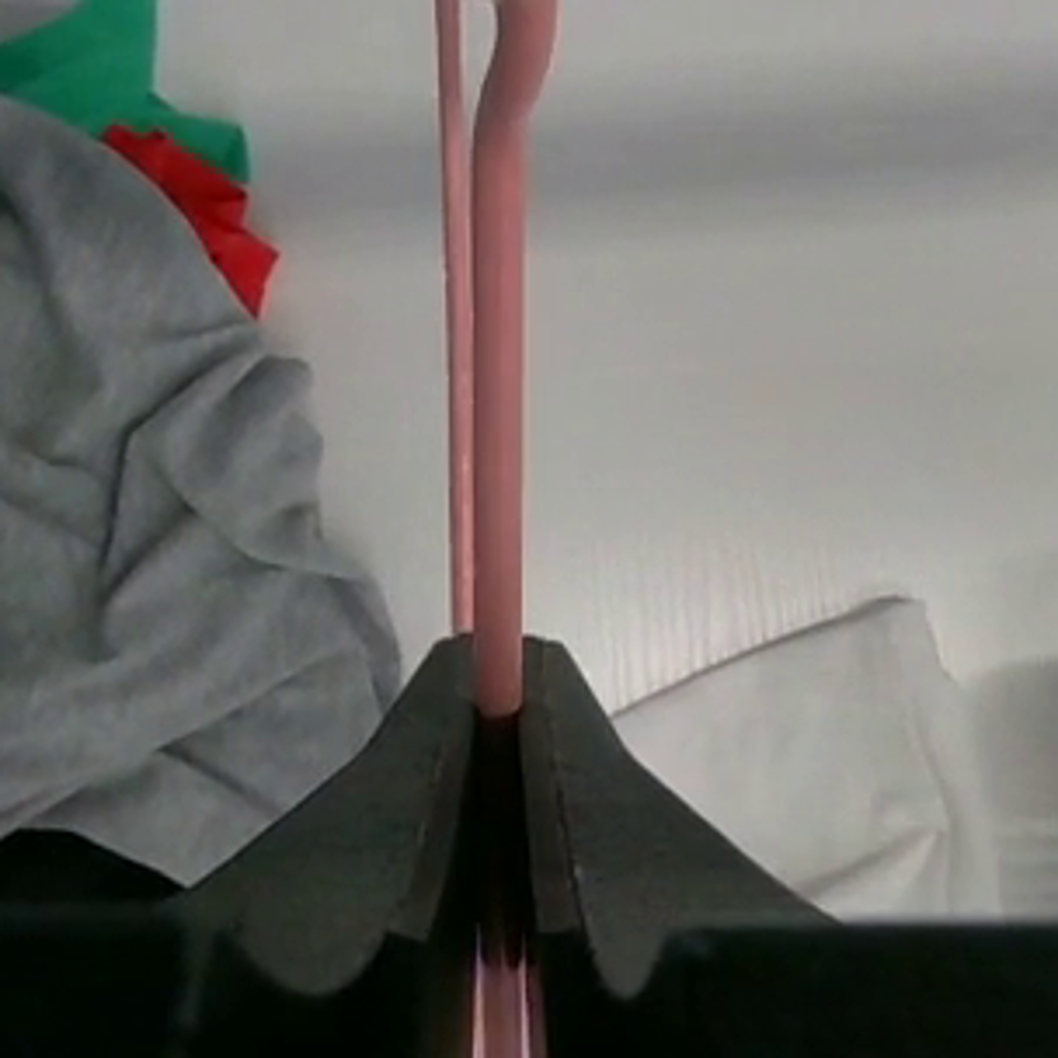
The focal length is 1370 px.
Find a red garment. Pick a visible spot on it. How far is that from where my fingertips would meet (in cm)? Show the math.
Where the fingertips would meet: pixel (500, 665), depth: about 14.9 cm
Red garment: pixel (210, 200), depth: about 46.7 cm
Ahead = object depth - fingertip depth = 46.7 - 14.9 = 31.8 cm
Right of the fingertips: about -10.3 cm
Down from the fingertips: about -12.2 cm
Distance = sqrt(ahead^2 + right^2 + down^2) = sqrt(31.8^2 + (-10.3)^2 + (-12.2)^2) = 35.6 cm
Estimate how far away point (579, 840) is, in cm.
8.9
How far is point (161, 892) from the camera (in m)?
0.440
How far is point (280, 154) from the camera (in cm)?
50.3
